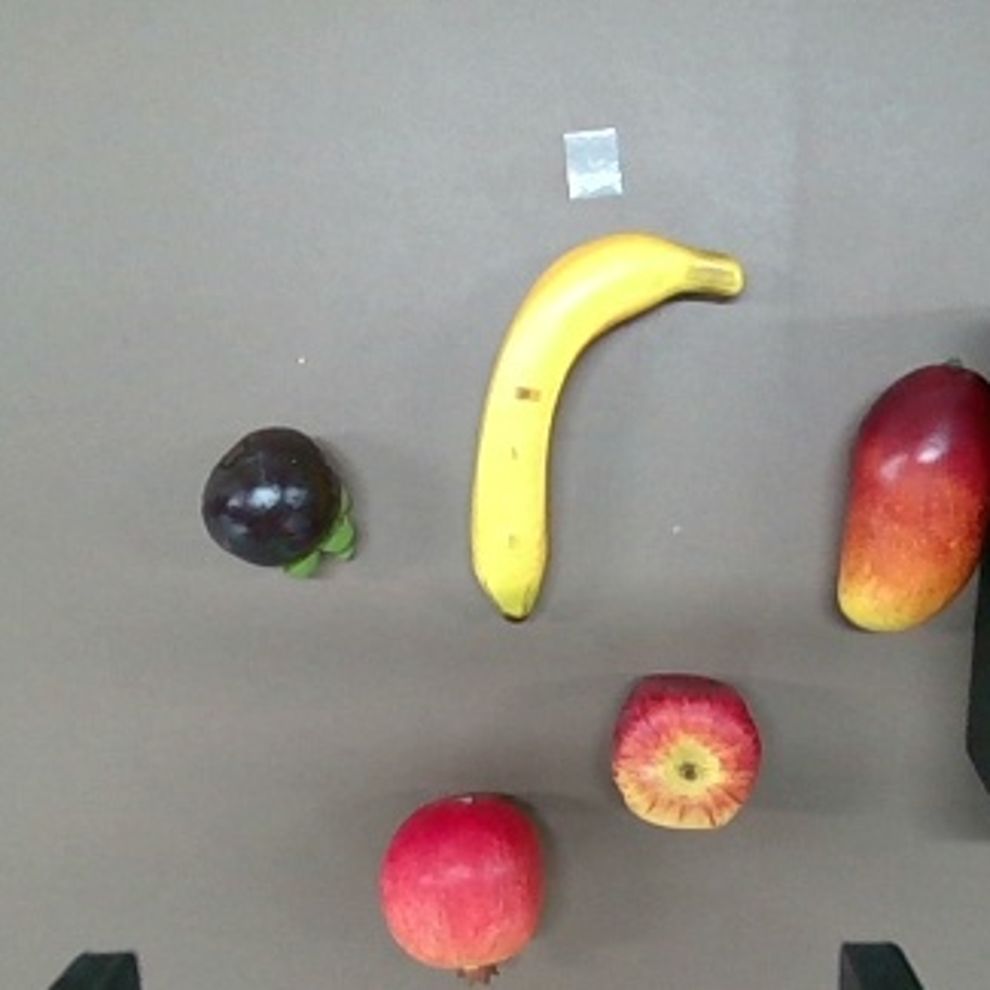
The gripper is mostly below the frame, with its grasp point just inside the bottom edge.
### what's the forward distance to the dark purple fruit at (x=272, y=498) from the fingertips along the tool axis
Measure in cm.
Approximately 34.9 cm

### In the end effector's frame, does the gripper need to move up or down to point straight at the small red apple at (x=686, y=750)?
Down

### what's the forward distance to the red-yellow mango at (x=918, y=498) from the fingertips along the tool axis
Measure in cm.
Approximately 33.9 cm

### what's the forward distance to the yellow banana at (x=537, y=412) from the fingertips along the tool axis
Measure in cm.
Approximately 36.2 cm

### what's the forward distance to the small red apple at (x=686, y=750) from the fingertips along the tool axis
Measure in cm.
Approximately 34.6 cm

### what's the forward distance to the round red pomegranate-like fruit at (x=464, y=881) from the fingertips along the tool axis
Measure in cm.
Approximately 34.8 cm

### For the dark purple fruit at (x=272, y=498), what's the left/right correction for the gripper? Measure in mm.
120 mm to the left

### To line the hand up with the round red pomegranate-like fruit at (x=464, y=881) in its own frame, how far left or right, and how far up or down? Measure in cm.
3.8 cm to the left, then 12.5 cm down

